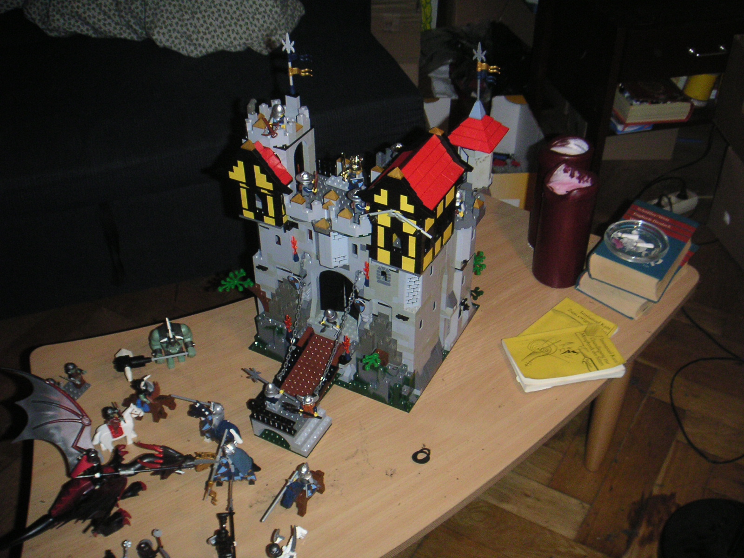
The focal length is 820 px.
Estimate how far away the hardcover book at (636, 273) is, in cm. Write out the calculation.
Endpoints: (658, 208), (624, 290)
Physical size ≈ 13.6 cm
Size in pixels = √((658 − 624)² + (290 − 208)²) = 89 px
Depth = focal length × physical size / size in pixels = 820 × 13.6 / 89 = 125.3 cm
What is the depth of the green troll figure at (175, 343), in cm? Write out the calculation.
Endpoints: (168, 318), (168, 367)
Physical size ≈ 6.8 cm
Size in pixels = 367 − 318 = 49 px
Depth = focal length × physical size / size in pixels = 820 × 6.8 / 49 = 113.8 cm
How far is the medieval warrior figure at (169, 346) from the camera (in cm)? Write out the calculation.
Endpoints: (168, 319), (168, 368)
Physical size ≈ 6.8 cm
Size in pixels = 368 − 319 = 49 px
Depth = focal length × physical size / size in pixels = 820 × 6.8 / 49 = 113.8 cm
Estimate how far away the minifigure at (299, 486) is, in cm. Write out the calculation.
Endpoints: (322, 471), (297, 513)
Physical size ≈ 5.7 cm
Size in pixels = √((322 − 297)² + (513 − 471)²) = 49 px
Depth = focal length × physical size / size in pixels = 820 × 5.7 / 49 = 95.4 cm
